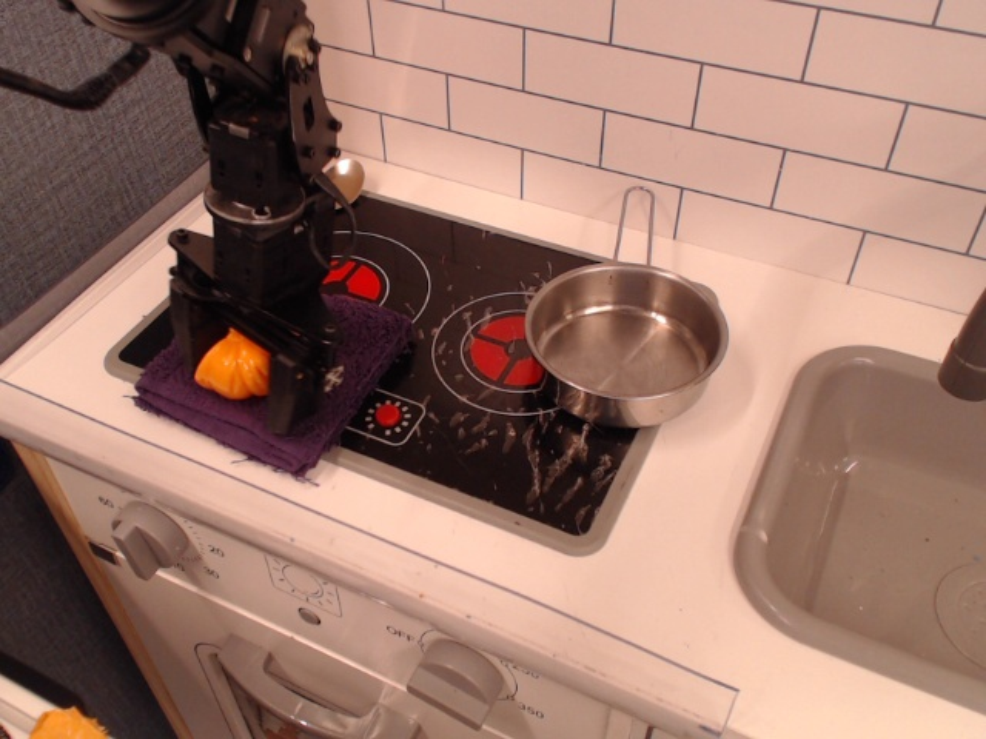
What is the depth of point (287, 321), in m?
0.389
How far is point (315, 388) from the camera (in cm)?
42.9
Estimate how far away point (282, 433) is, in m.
0.421
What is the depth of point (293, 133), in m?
0.349
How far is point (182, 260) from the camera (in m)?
0.430
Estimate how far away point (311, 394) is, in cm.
43.0
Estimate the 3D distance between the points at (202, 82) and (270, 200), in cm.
5.0
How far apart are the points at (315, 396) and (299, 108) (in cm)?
13.9
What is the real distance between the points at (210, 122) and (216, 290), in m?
0.096
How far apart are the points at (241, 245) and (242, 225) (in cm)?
1.0
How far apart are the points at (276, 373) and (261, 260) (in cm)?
4.9
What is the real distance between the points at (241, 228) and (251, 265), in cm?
1.6
